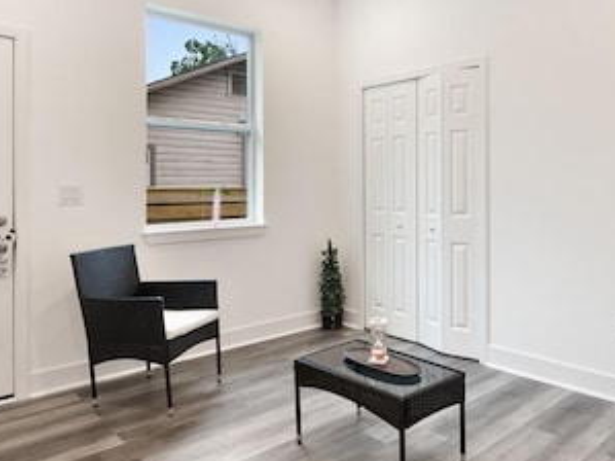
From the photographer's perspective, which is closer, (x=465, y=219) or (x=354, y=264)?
(x=465, y=219)

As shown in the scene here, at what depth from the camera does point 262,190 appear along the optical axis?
4.61m

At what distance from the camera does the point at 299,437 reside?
2828 millimetres

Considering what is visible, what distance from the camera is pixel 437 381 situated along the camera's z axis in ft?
7.82

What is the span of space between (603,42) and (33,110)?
3.52 metres

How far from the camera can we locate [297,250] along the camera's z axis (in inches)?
190

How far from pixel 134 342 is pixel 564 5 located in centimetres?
333

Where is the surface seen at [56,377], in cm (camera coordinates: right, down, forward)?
(-153, 90, 379)

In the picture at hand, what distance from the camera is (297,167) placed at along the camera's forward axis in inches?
188

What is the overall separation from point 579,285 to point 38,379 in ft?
11.2

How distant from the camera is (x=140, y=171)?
4007mm

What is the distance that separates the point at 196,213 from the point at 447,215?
1980 mm

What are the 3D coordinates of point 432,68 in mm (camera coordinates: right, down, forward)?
(992, -1265, 3972)

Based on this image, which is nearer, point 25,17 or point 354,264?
point 25,17

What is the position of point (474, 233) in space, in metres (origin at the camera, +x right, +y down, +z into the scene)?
(1.23, 0.01, 3.77)

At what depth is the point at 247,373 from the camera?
3870 mm

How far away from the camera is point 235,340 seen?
4.51 metres

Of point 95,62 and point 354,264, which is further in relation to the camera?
point 354,264

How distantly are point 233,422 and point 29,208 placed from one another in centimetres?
182

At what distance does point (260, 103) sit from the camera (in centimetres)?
454

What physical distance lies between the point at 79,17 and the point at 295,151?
1862mm
